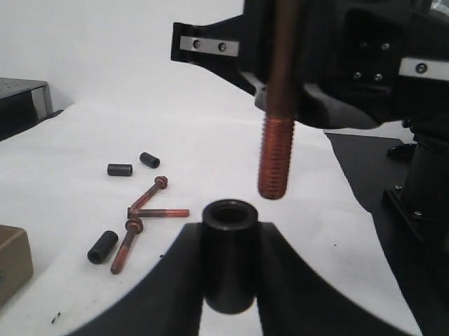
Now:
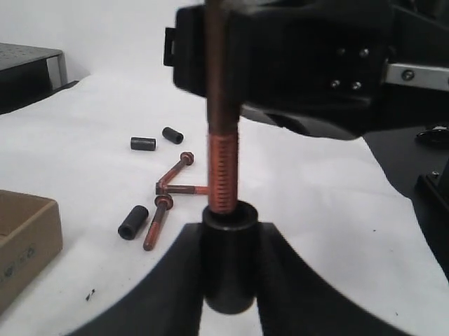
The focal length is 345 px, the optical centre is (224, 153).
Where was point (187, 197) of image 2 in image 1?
[158, 220]
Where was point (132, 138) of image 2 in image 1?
[109, 165]
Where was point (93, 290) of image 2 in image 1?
[59, 314]
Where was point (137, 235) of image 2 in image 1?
[106, 260]
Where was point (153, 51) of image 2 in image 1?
[134, 79]
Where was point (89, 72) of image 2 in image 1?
[74, 101]
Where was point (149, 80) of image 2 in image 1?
[131, 106]
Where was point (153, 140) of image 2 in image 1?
[130, 166]
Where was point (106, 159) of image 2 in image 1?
[82, 187]
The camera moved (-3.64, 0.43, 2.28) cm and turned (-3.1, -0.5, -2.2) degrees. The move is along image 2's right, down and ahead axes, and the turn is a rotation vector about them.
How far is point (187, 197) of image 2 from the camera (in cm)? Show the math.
In image 1: (158, 220)
Lens distortion: small
Corrected for the turn = (158, 220) rotated by (3.1, 0.5, 2.2) degrees = (160, 198)
Parallax in x = 160 - 187 = -27 px
Pixels from centre = 160 - 224 = -64 px
Depth = (focal length × move right - pixels from centre × move ahead) / parallax = (345 × (-3.64) - (-64) × 2.28) / (-27) = (-1255.8 - (-145.92)) / (-27) = -1109.88 / (-27) = 41.1 cm
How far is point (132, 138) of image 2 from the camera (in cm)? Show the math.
In image 1: (109, 165)
Lens distortion: small
Corrected for the turn = (109, 165) rotated by (3.1, 0.5, 2.2) degrees = (112, 142)
Parallax in x = 112 - 132 = -20 px
Pixels from centre = 112 - 224 = -112 px
Depth = (focal length × move right - pixels from centre × move ahead) / parallax = (345 × (-3.64) - (-112) × 2.28) / (-20) = (-1255.8 - (-255.36)) / (-20) = -1000.44 / (-20) = 50.0 cm
